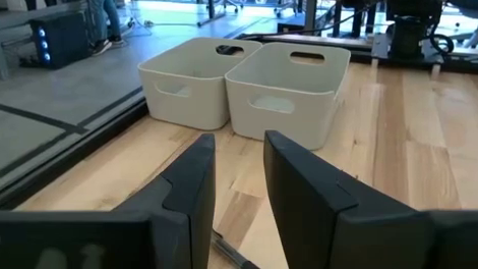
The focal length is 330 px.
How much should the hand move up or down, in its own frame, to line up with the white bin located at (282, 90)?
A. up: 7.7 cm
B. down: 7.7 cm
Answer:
B. down: 7.7 cm
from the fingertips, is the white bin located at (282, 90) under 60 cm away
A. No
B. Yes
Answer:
B. Yes
